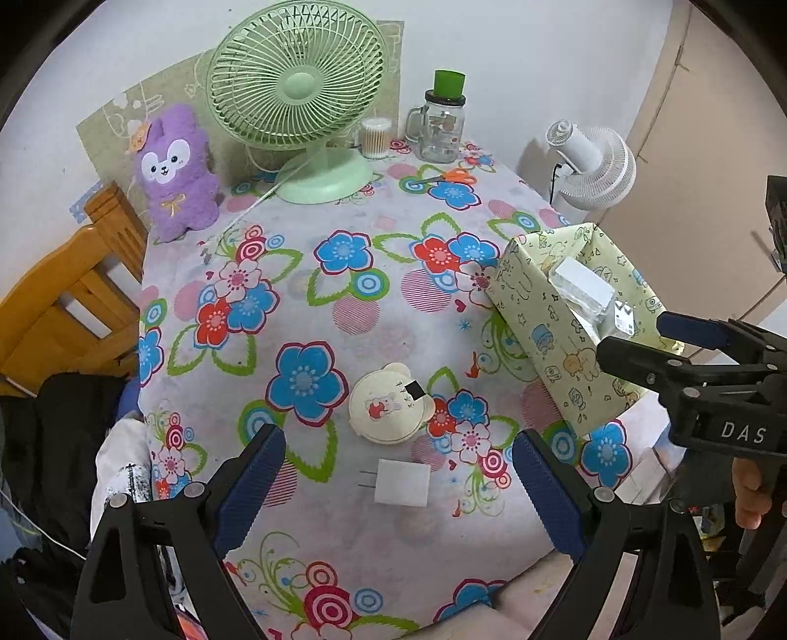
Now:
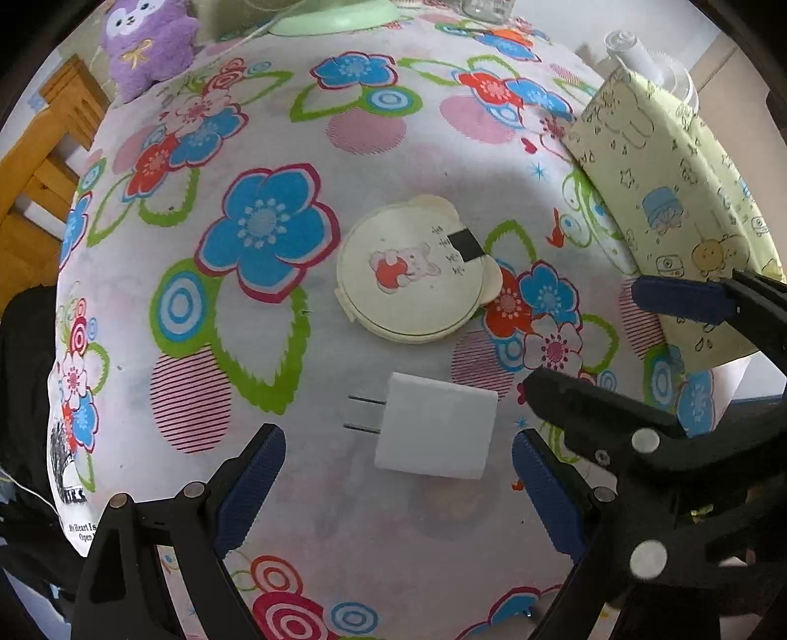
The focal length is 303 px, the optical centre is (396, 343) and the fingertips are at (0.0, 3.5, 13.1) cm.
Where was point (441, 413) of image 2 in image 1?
[403, 476]
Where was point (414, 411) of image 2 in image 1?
[390, 476]
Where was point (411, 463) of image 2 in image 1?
[390, 500]
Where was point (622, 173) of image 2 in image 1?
[519, 316]
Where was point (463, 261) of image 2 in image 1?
[413, 400]
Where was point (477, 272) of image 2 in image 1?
[421, 405]
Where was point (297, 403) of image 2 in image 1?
[334, 477]
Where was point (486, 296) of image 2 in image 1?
[426, 418]
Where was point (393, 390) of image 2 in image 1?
[380, 467]
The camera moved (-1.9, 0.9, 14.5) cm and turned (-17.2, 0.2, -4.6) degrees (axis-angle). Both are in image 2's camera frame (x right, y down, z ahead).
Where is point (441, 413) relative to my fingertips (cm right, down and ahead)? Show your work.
In image 1: (403, 476)
Lens distortion: small
Corrected for the turn = (403, 476) rotated by (17.2, -0.2, 4.6) degrees = (395, 378)
Shift in x = 395 - 441 = -46 px
Pixels from centre = 395 - 396 = -1 px
Depth = (focal length · move right - pixels from centre · move ahead) / shift = (303 · (-1.9) - (-1) · 14.5) / (-46) = (-575.7 - (-14.5)) / (-46) = -561.2 / (-46) = 12.2 cm
Right of the camera = (x - centre x) · depth / focal length = (441 - 396) · 12.2 / 303 = 1.8 cm
Down from the camera = (y - centre y) · depth / focal length = (413 - 343) · 12.2 / 303 = 2.8 cm
From the fingertips = (right, down, depth) - fingertips = (1.8, 2.8, 12.2) - (0.0, 3.5, 13.1) = (1.8, -0.7, -0.9) cm
Between the fingers? yes
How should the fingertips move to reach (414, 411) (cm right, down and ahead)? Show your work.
In image 1: (390, 476)
Lens distortion: too large to triangulate
Depth ≈ 11.4 cm
Right of the camera = (x - centre x) · depth / focal length = (414 - 396) · 11.4 / 303 = 0.7 cm
Down from the camera = (y - centre y) · depth / focal length = (411 - 343) · 11.4 / 303 = 2.6 cm
From the fingertips = (right, down, depth) - fingertips = (0.7, 2.6, 11.4) - (0.0, 3.5, 13.1) = (0.7, -0.9, -1.7) cm
Between the fingers? maybe
